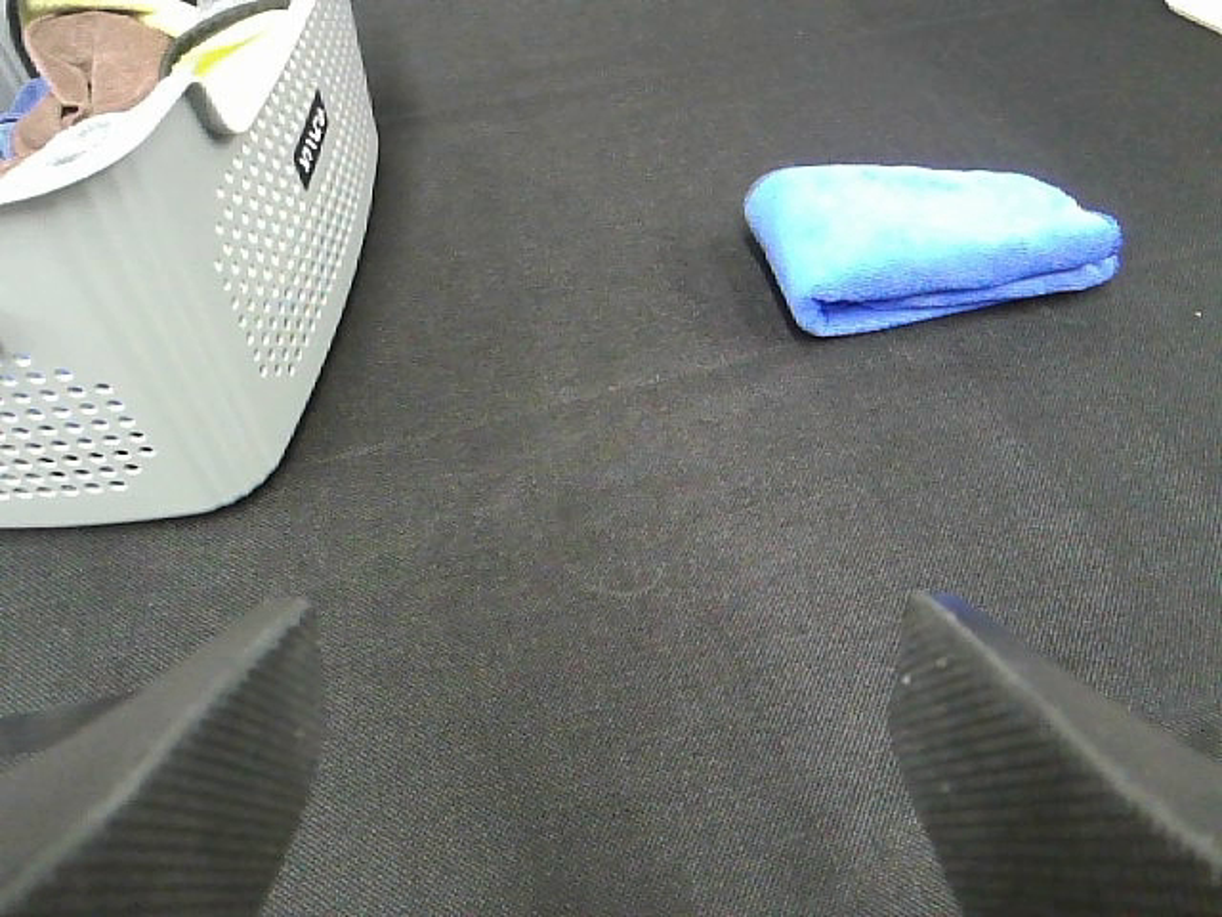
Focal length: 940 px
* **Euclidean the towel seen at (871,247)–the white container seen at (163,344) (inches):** 12.8
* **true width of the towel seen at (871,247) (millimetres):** 82
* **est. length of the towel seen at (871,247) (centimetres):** 17.9
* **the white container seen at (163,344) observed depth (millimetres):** 361
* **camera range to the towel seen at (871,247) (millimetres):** 471
